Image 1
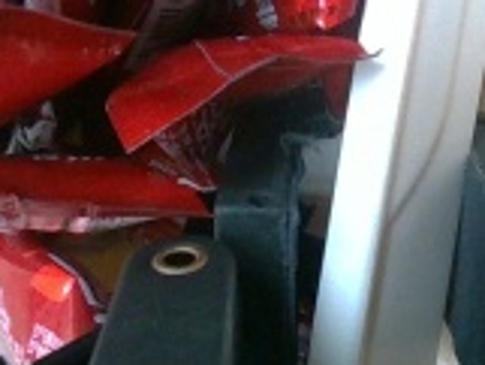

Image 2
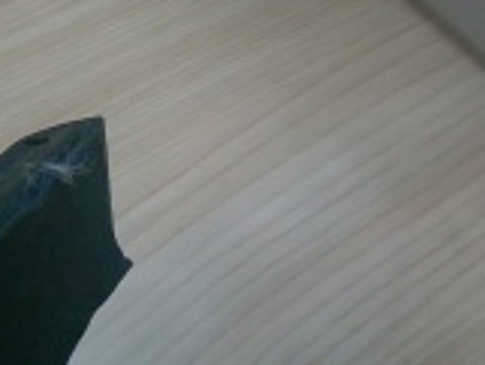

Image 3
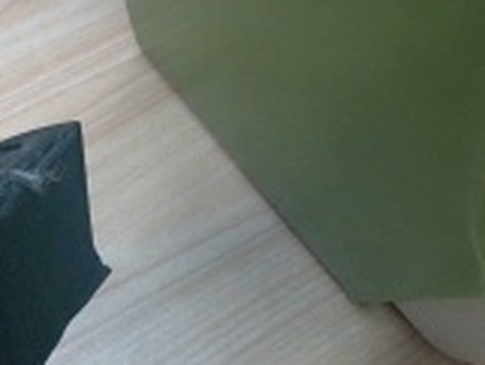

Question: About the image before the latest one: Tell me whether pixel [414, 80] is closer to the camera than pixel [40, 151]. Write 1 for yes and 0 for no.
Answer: 0

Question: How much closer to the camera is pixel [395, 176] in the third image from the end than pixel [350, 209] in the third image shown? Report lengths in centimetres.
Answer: 6.6 cm

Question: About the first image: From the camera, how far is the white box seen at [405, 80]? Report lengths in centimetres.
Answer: 7.6 cm

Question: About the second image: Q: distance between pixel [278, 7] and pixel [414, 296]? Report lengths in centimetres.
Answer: 11.0 cm

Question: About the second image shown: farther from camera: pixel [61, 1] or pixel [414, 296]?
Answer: pixel [61, 1]

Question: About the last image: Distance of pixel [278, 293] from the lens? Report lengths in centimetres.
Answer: 18.3 cm

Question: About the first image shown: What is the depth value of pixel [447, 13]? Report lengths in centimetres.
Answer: 7.7 cm

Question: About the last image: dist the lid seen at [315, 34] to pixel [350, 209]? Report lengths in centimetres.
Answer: 4.5 cm

